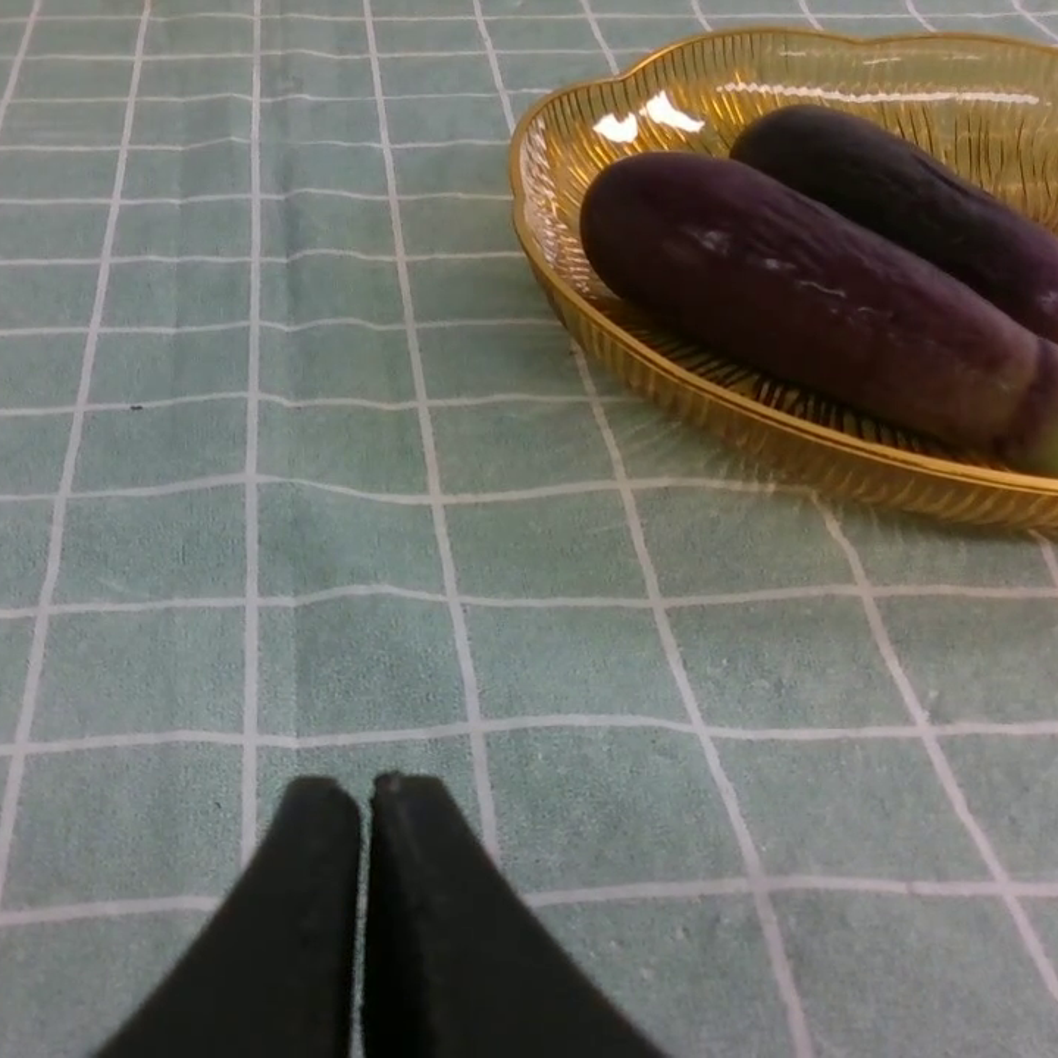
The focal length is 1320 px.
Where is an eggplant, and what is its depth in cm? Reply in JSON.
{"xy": [747, 266], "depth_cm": 35.2}
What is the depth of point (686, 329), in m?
0.37
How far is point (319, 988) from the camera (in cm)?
8.0
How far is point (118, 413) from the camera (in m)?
0.36
